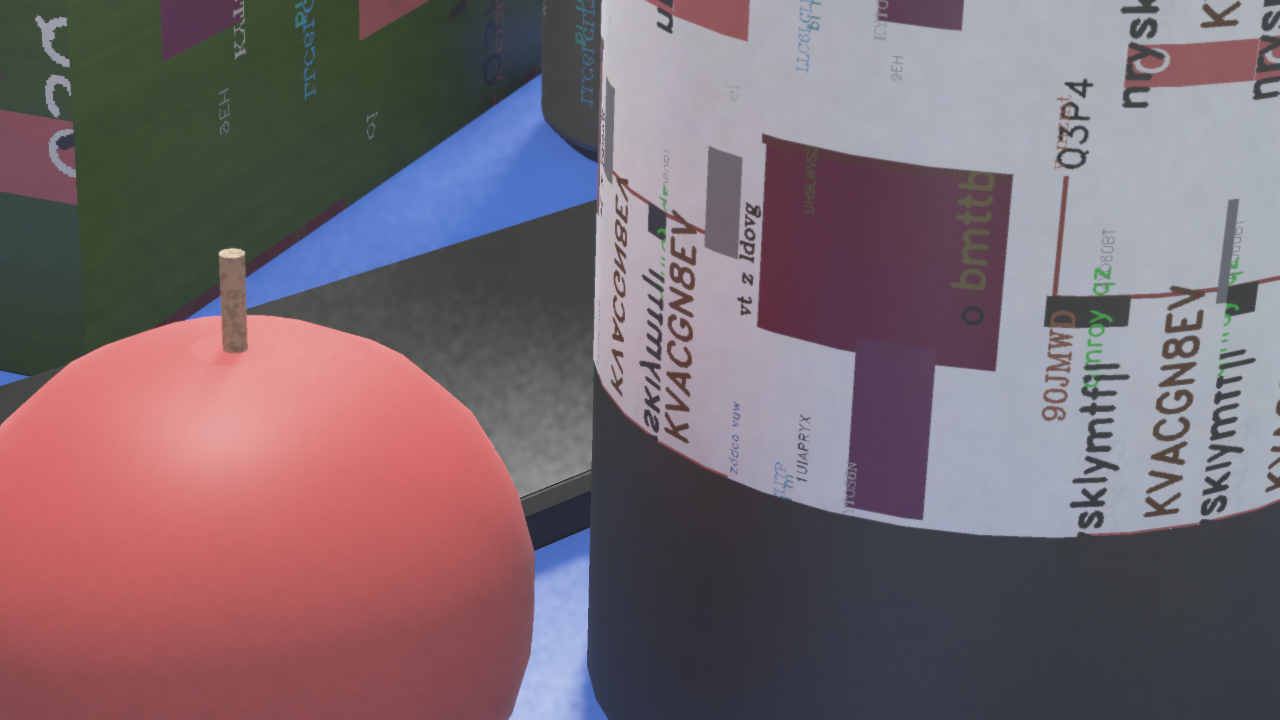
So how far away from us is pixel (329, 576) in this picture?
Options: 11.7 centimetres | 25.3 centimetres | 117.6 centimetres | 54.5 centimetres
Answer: 25.3 centimetres
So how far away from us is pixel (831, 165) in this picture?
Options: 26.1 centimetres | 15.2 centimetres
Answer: 26.1 centimetres
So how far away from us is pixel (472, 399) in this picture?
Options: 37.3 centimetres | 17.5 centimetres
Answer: 37.3 centimetres
